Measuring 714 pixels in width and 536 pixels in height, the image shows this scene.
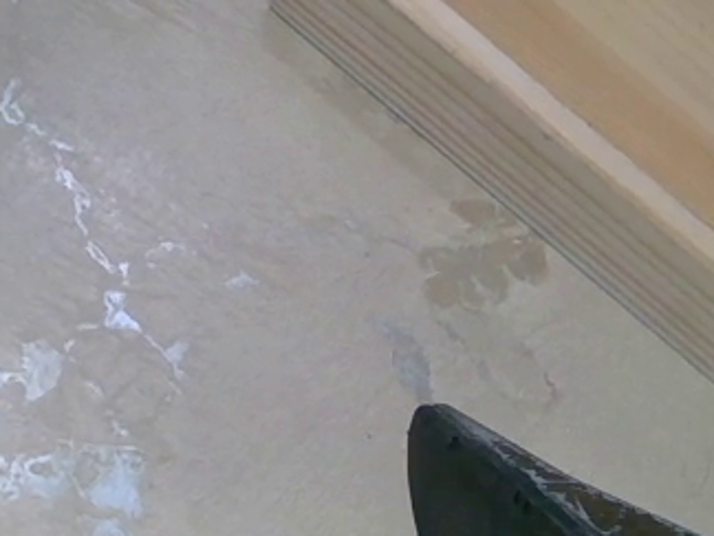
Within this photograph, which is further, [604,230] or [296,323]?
[604,230]

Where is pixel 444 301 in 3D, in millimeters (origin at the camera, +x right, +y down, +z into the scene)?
(32, 13, 386)

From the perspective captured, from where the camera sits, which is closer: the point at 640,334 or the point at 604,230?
the point at 604,230

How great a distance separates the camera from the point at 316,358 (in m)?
0.358

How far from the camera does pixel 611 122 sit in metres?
0.436

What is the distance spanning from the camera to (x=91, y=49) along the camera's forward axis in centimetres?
35.3

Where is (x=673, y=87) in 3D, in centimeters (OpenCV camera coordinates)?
(13.7, -8.1, 45.6)

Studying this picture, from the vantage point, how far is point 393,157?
393 mm

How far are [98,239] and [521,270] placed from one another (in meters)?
0.173

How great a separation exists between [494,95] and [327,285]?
0.093m

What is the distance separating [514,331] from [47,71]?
0.209 m

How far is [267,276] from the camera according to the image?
35.8 cm

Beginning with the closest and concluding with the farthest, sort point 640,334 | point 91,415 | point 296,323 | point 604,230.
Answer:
point 91,415, point 296,323, point 604,230, point 640,334

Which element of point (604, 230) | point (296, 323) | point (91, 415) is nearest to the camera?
point (91, 415)

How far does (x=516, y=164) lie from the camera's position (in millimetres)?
385

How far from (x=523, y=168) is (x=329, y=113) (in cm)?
7.8

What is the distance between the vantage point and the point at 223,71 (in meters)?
0.372

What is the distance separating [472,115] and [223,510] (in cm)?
17.4

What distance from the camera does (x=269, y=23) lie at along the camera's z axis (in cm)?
38.6

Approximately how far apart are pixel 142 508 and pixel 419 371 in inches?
4.69

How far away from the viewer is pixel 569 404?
1.301 ft

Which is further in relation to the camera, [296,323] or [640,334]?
[640,334]

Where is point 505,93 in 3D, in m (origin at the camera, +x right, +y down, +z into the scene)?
(0.051, -0.063, 0.358)
